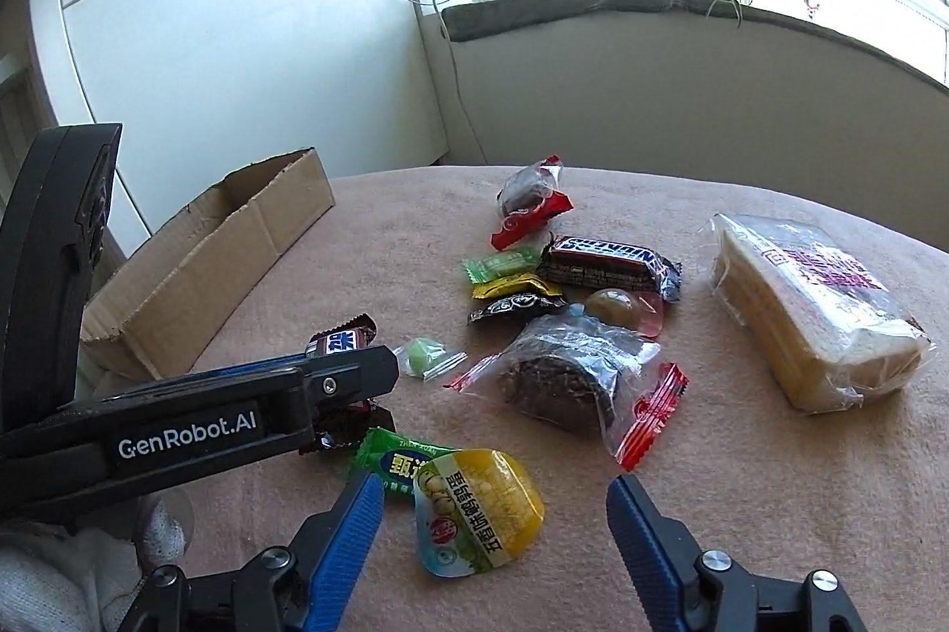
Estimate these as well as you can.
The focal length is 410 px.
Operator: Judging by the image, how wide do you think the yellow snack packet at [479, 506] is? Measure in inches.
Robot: 1.6
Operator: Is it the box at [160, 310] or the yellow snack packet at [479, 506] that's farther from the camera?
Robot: box
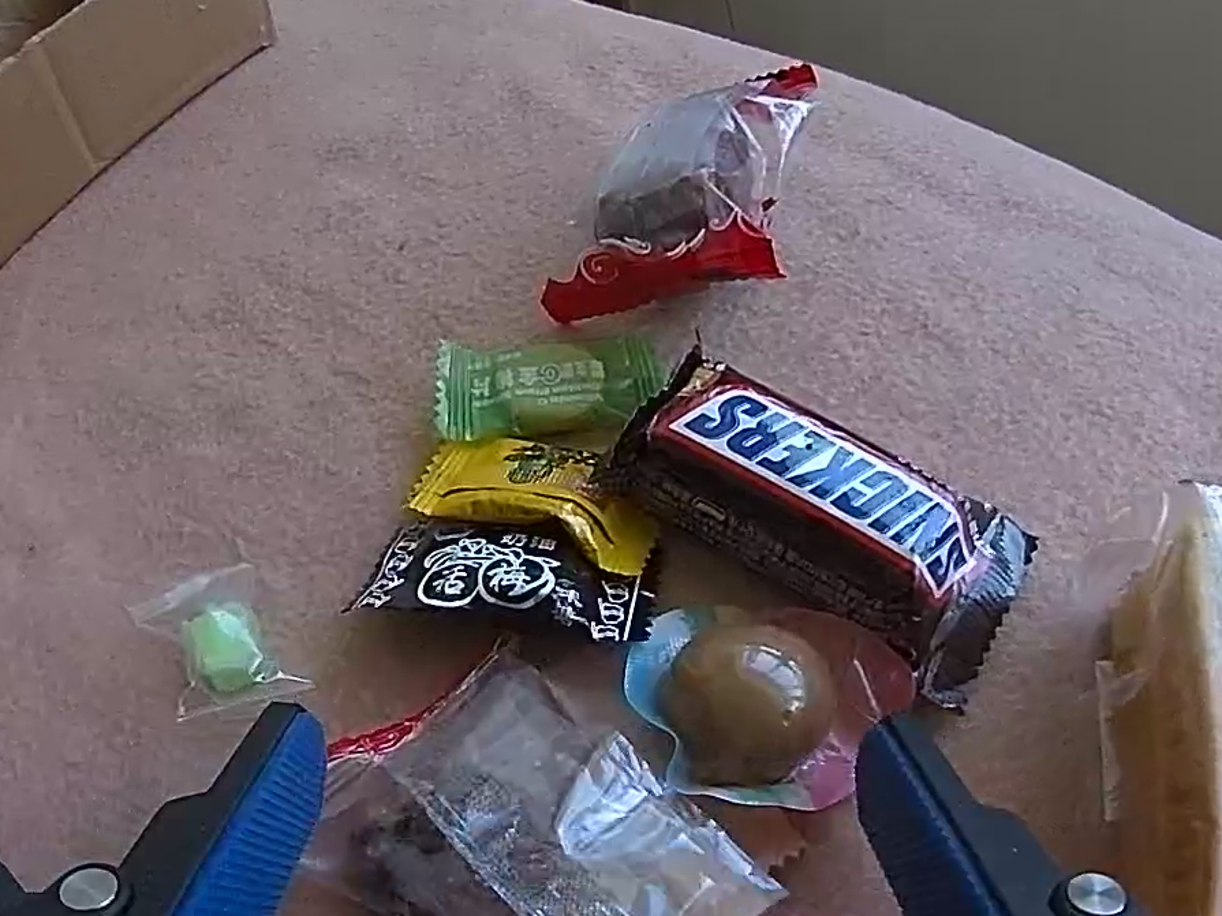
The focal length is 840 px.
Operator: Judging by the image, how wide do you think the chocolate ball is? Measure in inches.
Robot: 1.0
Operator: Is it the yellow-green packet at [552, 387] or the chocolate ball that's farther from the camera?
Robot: yellow-green packet
